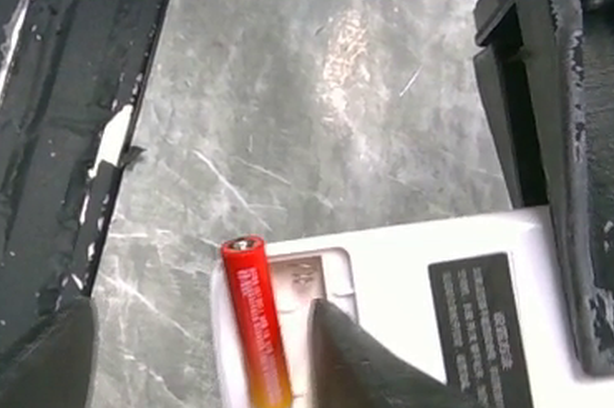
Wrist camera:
how far is the battery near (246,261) off the gripper centerline, left or right, in cm? Round it. Count right as positive. Answer: 1
I want to know how far the battery is from the camera. (Unit: cm) Round it. Answer: 14
